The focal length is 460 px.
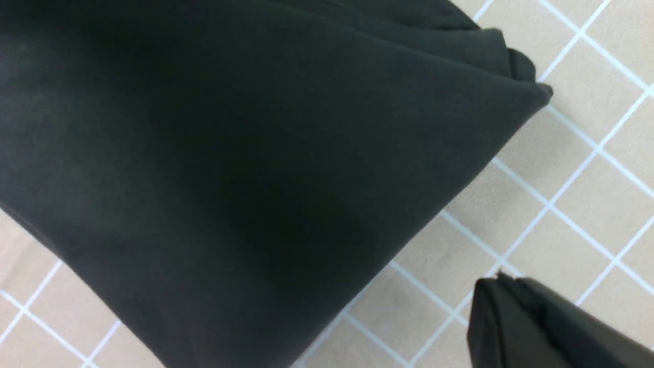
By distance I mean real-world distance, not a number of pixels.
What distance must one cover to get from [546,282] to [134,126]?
0.238 m

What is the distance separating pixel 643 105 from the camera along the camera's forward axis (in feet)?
0.822

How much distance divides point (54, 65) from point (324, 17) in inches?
5.53

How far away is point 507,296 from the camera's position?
0.107 metres

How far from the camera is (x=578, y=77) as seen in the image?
251 millimetres

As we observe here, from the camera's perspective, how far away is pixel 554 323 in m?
0.097

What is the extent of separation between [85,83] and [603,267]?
0.966ft

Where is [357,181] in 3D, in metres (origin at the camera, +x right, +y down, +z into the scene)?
(0.016, -0.003, 0.241)

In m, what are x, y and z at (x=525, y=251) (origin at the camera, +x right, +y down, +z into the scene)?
(0.111, 0.035, 0.259)

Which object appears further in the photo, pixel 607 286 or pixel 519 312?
pixel 607 286

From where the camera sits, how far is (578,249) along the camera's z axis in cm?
25.8

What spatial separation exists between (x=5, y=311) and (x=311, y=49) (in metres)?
0.236

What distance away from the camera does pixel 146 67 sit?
237mm

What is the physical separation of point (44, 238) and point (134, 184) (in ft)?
0.197

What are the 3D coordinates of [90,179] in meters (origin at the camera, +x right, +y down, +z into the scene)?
(-0.124, -0.005, 0.244)

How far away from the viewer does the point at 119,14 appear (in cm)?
23.5

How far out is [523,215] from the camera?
0.846 feet

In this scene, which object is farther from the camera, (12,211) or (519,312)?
(12,211)

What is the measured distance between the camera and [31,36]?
0.237 m

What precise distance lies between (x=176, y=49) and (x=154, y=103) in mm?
30
